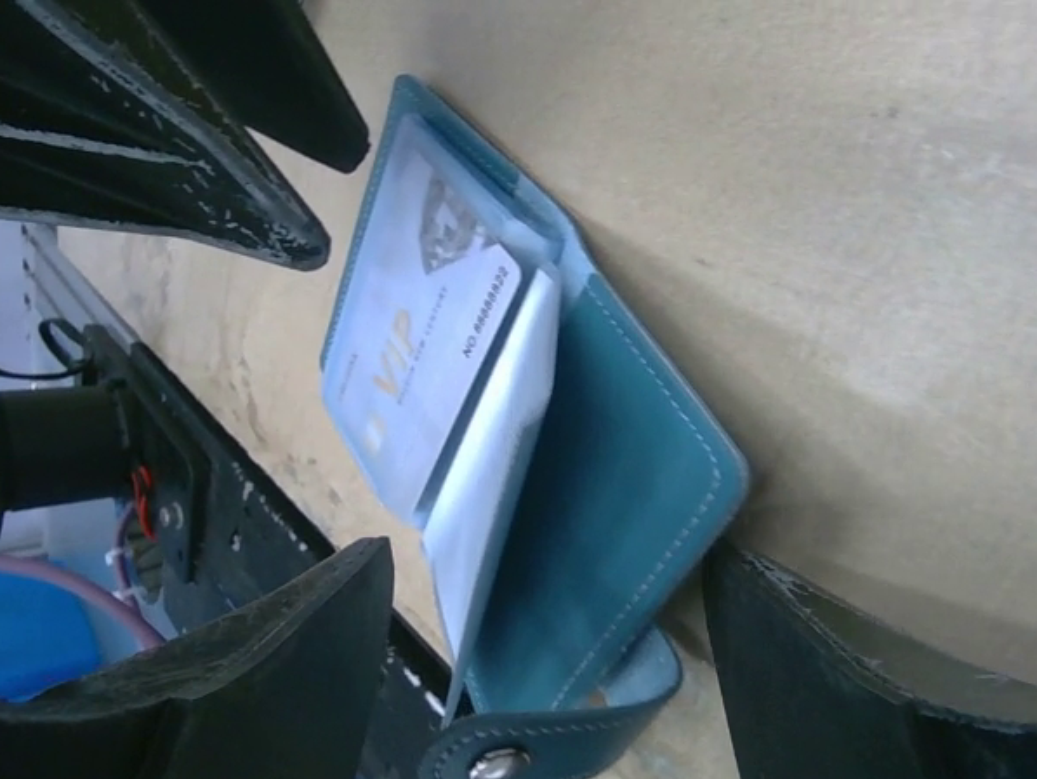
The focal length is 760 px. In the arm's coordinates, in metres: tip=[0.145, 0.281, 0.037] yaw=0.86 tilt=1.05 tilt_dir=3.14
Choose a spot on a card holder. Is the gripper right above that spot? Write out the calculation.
Card holder: at (619, 508)
Where the gripper would land: (590, 550)
Gap right in the picture ≈ 0.008 m
Gap up in the picture ≈ 0.011 m
Picture right, in the arm's axes = (cos(yaw), sin(yaw)) = (cos(0.86), sin(0.86)) = (0.652, 0.758)
Picture up, in the arm's axes = (-sin(yaw), cos(yaw)) = (-0.758, 0.652)
Move = gap right * picture right + gap up * picture up = 0.008 * (0.652, 0.758) + 0.011 * (-0.758, 0.652) = (-0.003, 0.013) m
Goal = tip + move = (0.145, 0.281) + (-0.003, 0.013) = (0.142, 0.294) m
Length of the move = sqrt((-0.003)^2 + 0.013^2) = 0.013 m
Lined up (within 0.02 m)? 0.013 < 0.02, so yes
